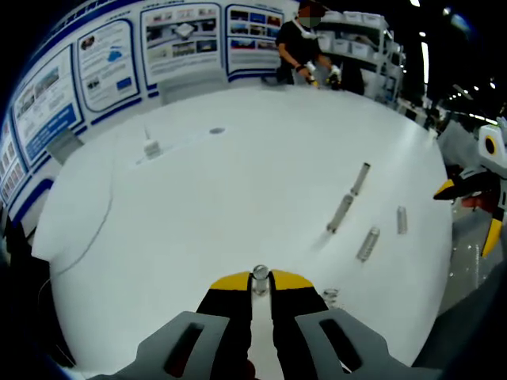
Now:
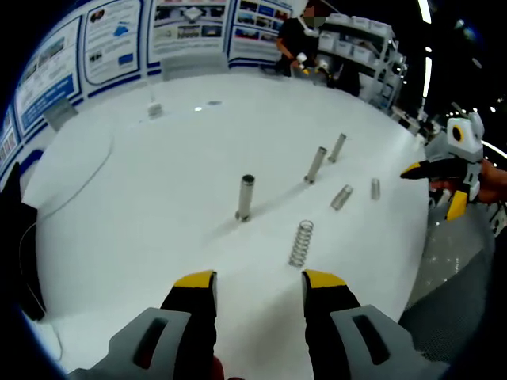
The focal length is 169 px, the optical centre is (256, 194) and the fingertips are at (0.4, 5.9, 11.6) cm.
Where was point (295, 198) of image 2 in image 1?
[317, 255]
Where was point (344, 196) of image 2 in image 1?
[372, 242]
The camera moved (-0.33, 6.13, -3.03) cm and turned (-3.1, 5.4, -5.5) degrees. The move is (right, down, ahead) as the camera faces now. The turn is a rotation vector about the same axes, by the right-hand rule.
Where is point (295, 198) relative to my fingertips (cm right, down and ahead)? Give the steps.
Same point in image 1: (317, 255)
Lens distortion: too large to triangulate
Depth ≈ 21.6 cm
Right of the camera = (x - centre x) * depth / focal length = (295 - 256) * 21.6 / 169 = 5.0 cm
Down from the camera = (y - centre y) * depth / focal length = (198 - 194) * 21.6 / 169 = 0.5 cm
Offset = (right, down, depth) - fingertips = (5.0, 0.5, 21.6) - (0.4, 5.9, 11.6) = (4.6, -5.4, 10.0) cm
Between the fingers? no
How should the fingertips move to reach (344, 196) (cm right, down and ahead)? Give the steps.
Same point in image 1: (372, 242)
Lens distortion: too large to triangulate
Depth ≈ 22.2 cm
Right of the camera ≈ 12.9 cm
Down from the camera ≈ 0.4 cm
Offset = (right, down, depth) - fingertips = (12.9, 0.4, 22.2) - (0.4, 5.9, 11.6) = (12.5, -5.5, 10.6) cm
Between the fingers? no
